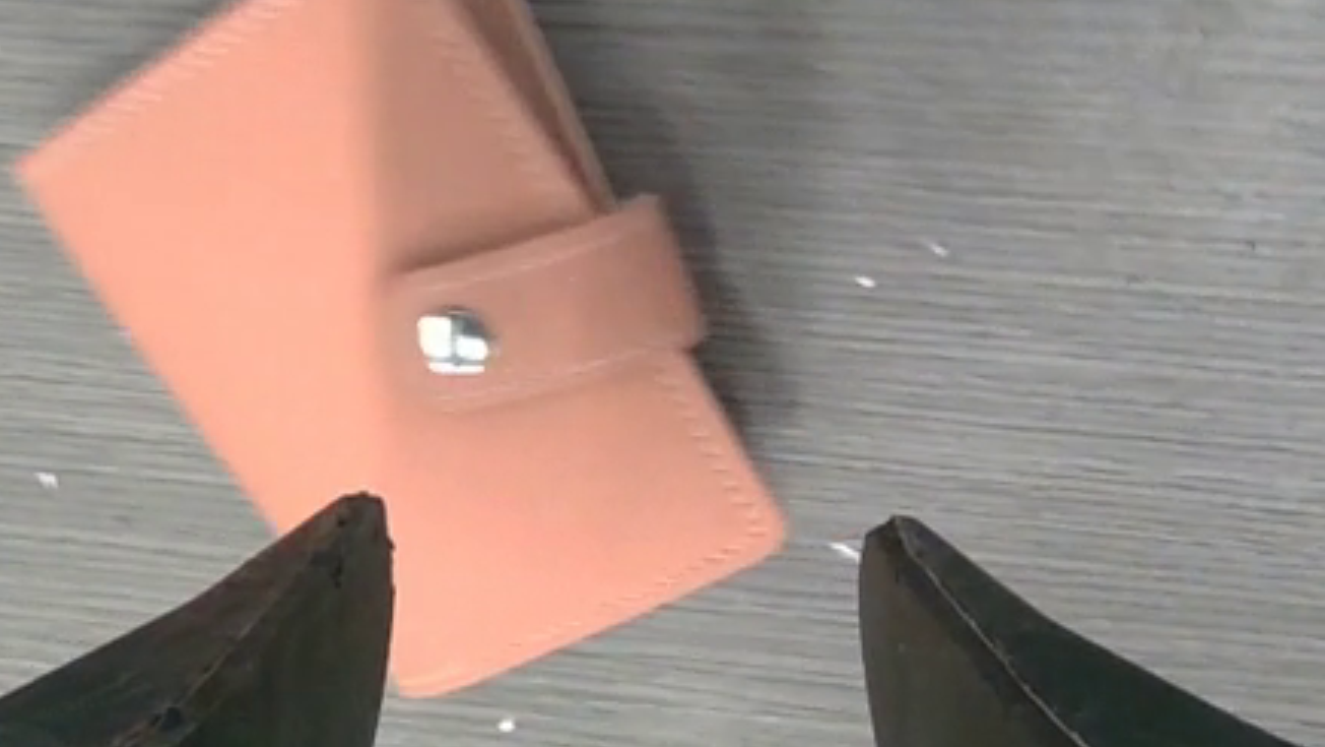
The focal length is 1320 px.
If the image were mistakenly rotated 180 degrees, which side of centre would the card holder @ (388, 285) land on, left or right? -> Right
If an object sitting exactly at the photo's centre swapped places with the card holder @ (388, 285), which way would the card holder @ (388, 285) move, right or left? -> Right
